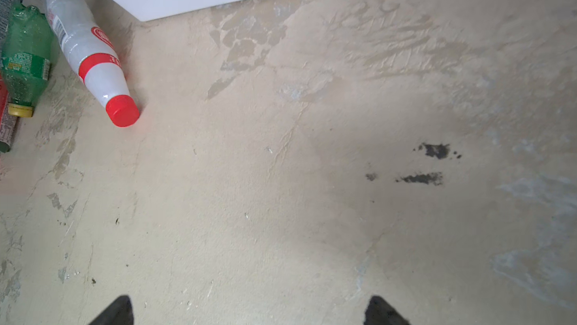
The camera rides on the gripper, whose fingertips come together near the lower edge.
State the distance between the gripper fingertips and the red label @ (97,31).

Approximately 35.7cm

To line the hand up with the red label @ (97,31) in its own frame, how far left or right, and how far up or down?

Left by 18.7cm, up by 8.1cm

